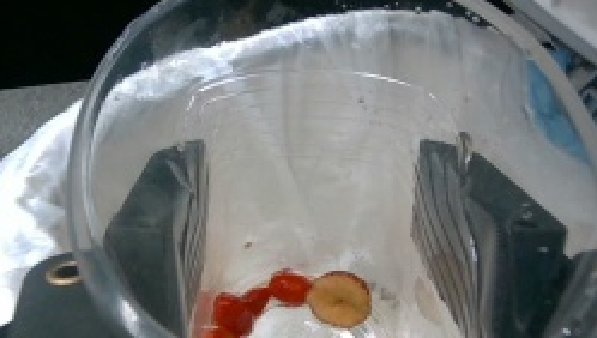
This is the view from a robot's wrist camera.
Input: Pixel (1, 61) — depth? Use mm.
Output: approx. 1121 millimetres
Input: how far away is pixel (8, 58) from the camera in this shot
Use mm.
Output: approx. 1119 millimetres
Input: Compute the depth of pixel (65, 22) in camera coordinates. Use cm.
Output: approx. 105.7 centimetres
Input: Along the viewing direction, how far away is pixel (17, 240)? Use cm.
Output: approx. 13.8 centimetres
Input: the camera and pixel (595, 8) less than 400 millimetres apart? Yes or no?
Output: yes
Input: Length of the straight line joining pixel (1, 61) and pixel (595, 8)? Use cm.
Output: approx. 123.7 centimetres
